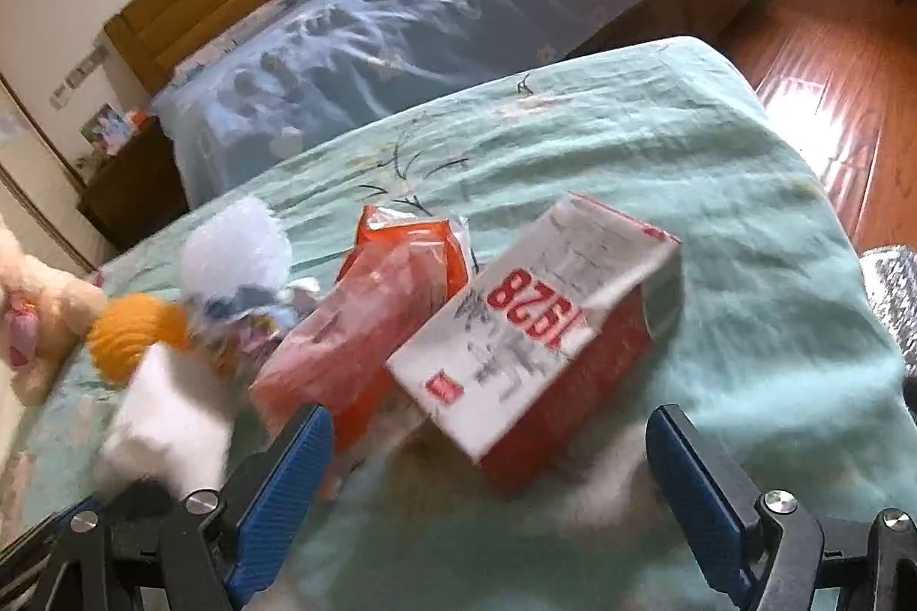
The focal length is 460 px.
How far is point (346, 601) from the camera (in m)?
0.120
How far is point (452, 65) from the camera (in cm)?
53.2
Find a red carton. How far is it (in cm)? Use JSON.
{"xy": [523, 351], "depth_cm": 12.2}
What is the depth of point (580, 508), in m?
0.112
